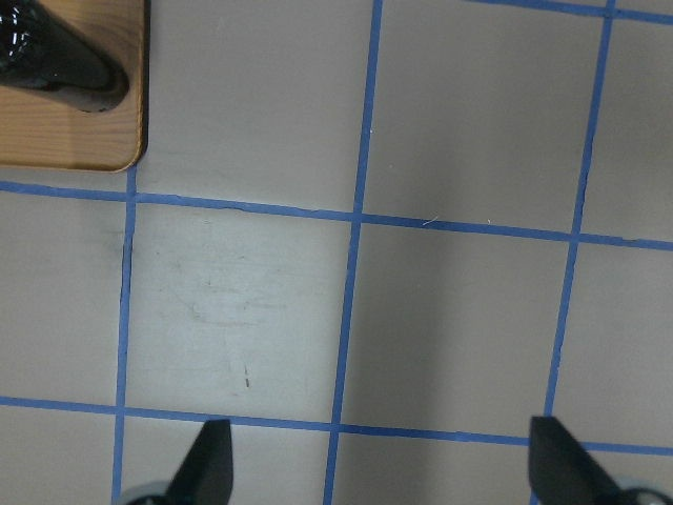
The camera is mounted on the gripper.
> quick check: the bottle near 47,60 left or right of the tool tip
It's left for the bottle near 47,60.
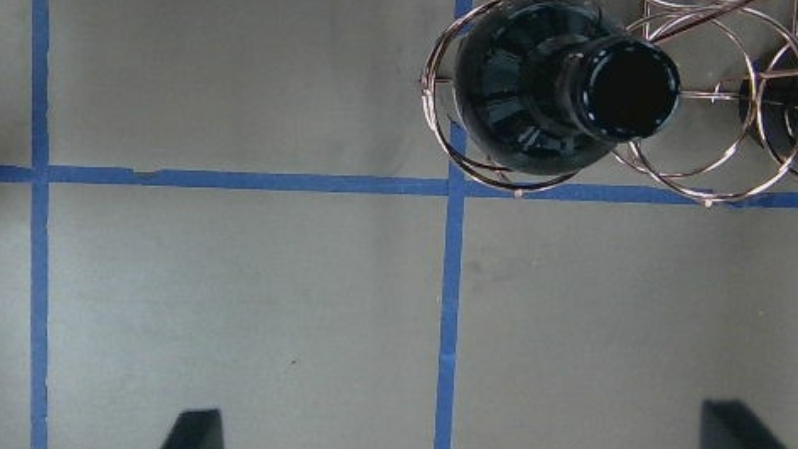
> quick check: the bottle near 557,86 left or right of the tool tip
It's right for the bottle near 557,86.
